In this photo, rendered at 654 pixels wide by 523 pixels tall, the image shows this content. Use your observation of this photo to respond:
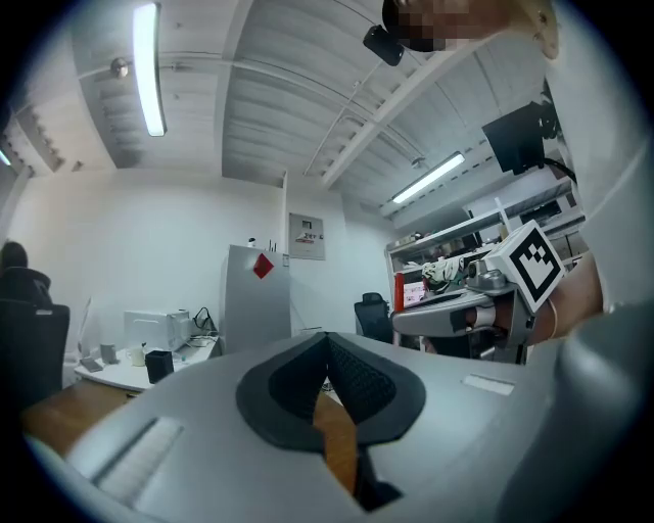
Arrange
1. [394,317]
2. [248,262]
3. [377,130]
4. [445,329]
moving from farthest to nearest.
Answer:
[377,130] → [248,262] → [394,317] → [445,329]

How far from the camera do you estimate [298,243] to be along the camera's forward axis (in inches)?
70.63

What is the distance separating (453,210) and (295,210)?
3.14 metres

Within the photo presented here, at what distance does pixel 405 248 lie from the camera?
100.50 inches

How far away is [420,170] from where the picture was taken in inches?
82.69

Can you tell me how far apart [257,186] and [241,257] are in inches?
54.71

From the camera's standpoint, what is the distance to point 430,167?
200.9 cm

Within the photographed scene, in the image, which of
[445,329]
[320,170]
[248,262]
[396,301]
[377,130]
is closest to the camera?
[445,329]

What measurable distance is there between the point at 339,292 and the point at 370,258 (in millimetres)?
1087

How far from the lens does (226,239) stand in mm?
1583

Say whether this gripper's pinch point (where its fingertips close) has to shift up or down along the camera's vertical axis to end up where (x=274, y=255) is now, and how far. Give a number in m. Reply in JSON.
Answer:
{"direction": "up", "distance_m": 0.089}

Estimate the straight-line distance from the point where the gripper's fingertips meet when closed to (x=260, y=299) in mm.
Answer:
1114

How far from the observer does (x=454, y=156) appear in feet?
4.34

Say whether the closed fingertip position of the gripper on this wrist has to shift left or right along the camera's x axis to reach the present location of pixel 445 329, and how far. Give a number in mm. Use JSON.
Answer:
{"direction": "right", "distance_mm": 112}

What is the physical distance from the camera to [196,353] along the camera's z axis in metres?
0.70

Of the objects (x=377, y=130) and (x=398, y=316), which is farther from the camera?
(x=377, y=130)

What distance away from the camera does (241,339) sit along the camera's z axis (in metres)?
0.92

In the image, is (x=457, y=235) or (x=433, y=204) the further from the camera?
(x=433, y=204)

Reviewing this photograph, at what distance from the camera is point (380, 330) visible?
6.262 ft

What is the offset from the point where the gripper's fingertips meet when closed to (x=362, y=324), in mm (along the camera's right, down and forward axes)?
(448, 768, 1750)

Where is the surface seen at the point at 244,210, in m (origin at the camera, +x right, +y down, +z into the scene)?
(-1.032, -0.624, 1.766)

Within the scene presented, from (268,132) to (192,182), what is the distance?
1.14 metres

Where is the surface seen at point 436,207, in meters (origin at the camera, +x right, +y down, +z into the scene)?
(2.191, -1.043, 2.600)

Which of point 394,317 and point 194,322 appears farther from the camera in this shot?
point 194,322

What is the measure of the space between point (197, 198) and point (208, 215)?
11.13 inches

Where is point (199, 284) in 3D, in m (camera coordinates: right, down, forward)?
(-1.321, 0.254, 1.334)

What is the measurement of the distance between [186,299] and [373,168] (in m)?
2.95
